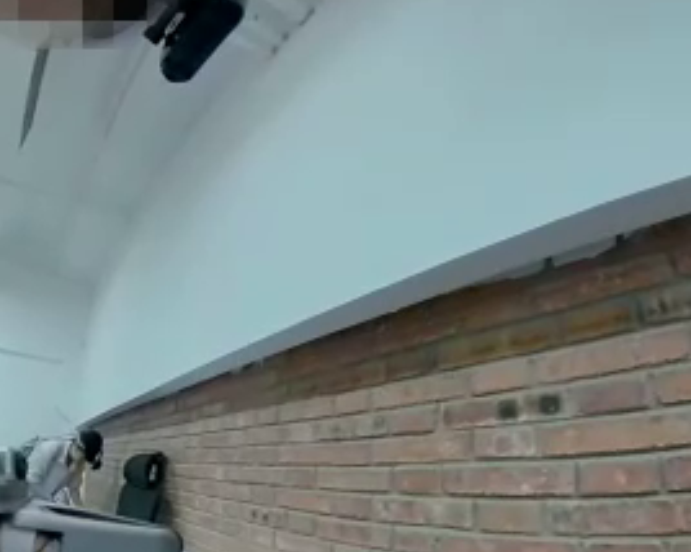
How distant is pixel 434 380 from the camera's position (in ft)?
2.242

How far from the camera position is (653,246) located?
1.586 ft

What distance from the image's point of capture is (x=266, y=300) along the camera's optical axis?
959mm

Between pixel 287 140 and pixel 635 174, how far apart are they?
95.4cm

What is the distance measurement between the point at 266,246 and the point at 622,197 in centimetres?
82.7

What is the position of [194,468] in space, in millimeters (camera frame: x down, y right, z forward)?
(703, -588, 1302)

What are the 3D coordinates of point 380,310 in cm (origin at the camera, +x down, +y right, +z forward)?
(6.7, 6.8, 76.3)

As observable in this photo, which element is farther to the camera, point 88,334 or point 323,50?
point 88,334

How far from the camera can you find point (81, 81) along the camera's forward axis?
6.715ft

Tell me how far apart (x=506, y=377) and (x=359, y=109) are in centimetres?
69.0

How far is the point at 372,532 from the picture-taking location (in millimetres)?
652

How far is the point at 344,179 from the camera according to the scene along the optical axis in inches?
34.31

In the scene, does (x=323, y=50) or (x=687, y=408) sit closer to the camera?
(x=687, y=408)

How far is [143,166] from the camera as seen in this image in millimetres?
2675

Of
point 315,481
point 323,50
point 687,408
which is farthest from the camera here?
point 323,50

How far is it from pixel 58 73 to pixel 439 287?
101.08 inches

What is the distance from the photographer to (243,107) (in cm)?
163.7

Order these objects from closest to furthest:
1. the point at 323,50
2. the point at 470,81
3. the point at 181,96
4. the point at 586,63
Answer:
the point at 586,63 → the point at 470,81 → the point at 323,50 → the point at 181,96

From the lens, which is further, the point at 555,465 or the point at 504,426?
the point at 504,426

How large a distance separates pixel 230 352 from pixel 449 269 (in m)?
0.671

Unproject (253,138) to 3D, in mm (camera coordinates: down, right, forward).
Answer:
(-498, -324, 1397)

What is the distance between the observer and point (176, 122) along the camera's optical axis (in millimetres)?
2373

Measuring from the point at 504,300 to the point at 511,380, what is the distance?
140mm
